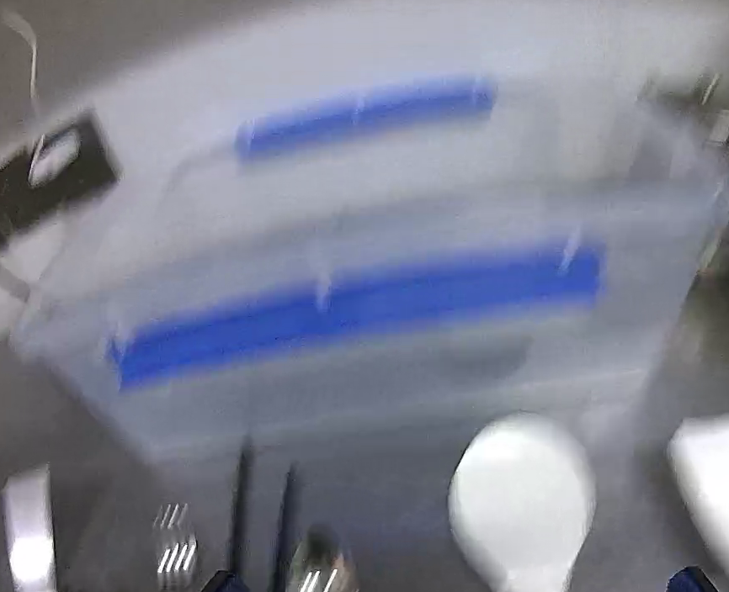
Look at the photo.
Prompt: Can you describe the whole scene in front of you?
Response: A translucent plastic bin with blue strips on two of its sides sits on a grey surface. In front of it are several utensils, including a fork and a white one with a rounded head, along with two thin dark sticks. A dark object with a pale patch is at the left, and the whole view is blurred.

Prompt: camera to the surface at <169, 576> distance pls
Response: 24.1 cm

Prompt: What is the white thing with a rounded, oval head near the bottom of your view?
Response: It looks like a white spoon or rice paddle.

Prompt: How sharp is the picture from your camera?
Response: Very blurry, with motion blur

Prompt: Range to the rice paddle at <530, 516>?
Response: 21.0 cm

